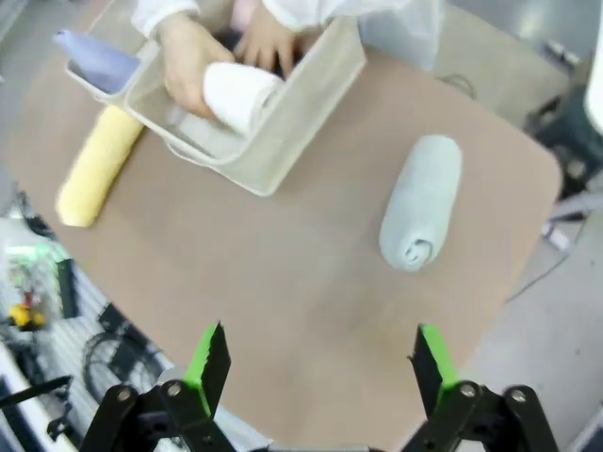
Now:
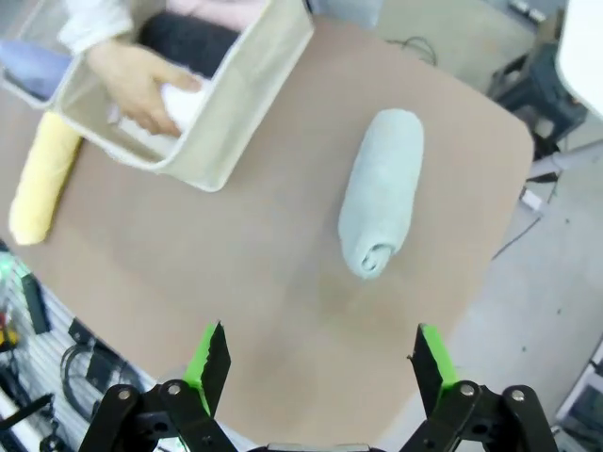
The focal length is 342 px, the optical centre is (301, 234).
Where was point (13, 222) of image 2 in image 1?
[61, 204]
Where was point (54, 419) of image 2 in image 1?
[67, 402]
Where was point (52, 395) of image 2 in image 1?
[70, 377]
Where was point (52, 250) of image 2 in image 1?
[96, 237]
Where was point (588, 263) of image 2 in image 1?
out of view
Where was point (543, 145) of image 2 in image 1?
[571, 184]
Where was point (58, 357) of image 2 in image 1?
[83, 343]
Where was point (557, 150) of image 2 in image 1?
[585, 189]
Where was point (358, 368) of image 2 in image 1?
[383, 375]
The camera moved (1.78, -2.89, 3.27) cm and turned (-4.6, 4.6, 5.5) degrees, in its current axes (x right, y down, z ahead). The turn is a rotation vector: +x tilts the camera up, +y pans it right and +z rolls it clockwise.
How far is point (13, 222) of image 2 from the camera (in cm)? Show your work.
Match in image 1: (61, 204)
Lens distortion: too large to triangulate
Estimated depth ≈ 41.5 cm
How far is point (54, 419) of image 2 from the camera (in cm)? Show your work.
Match in image 1: (67, 402)
Lens distortion: too large to triangulate
Estimated depth ≈ 58.7 cm
